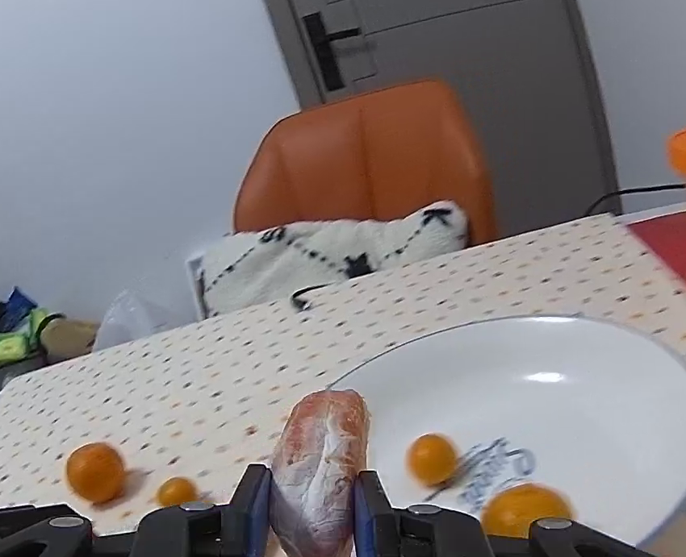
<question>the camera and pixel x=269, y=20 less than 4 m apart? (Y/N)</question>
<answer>Y.</answer>
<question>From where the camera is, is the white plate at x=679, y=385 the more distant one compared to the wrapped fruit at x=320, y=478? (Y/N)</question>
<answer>Y.</answer>
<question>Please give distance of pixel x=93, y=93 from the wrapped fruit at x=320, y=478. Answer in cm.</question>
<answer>Roughly 187.3 cm in a straight line.</answer>
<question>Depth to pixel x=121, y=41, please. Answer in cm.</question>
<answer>About 165.6 cm from the camera.</answer>
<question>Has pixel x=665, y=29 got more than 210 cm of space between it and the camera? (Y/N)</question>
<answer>N.</answer>
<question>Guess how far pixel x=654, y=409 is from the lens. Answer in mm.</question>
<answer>Maybe 250 mm.</answer>
